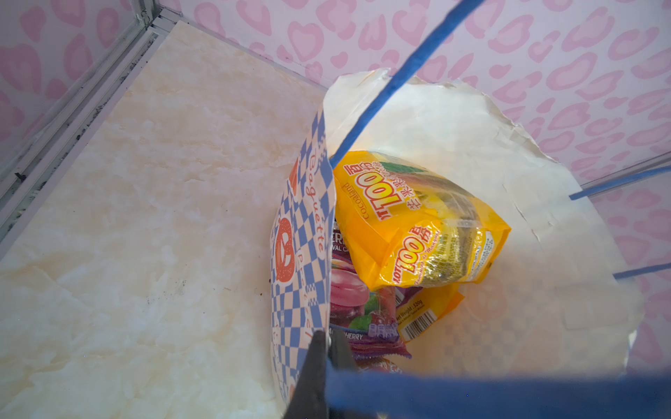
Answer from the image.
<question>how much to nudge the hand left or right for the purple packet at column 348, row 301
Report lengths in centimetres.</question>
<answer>Right 2.1 centimeters</answer>
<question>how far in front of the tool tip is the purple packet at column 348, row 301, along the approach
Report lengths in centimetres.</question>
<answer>9.7 centimeters</answer>
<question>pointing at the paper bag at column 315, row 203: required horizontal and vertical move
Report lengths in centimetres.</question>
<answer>Left 0.5 centimeters, then up 3.7 centimeters</answer>
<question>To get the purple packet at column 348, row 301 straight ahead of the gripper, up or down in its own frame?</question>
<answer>Down</answer>
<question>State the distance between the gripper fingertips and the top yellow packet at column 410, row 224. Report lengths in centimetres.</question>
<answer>11.7 centimeters</answer>
